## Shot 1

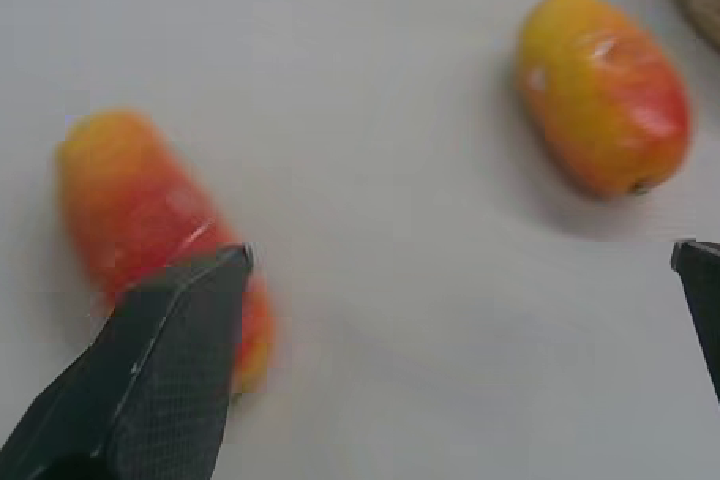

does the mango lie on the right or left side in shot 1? right
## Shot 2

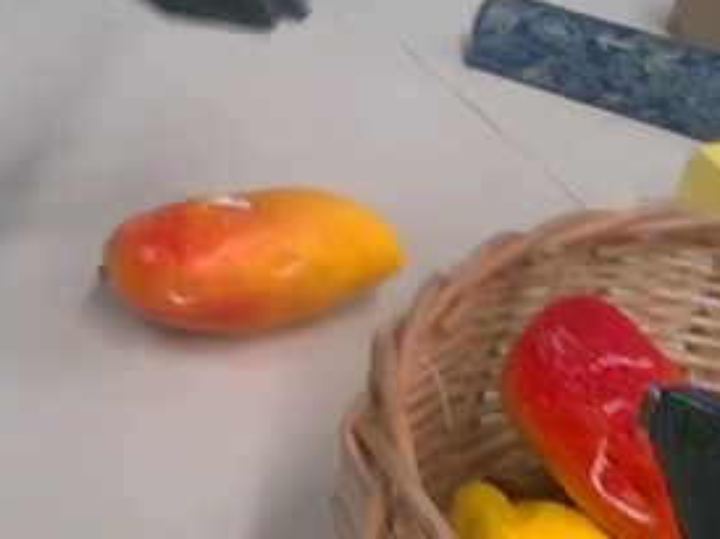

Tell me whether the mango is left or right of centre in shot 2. left
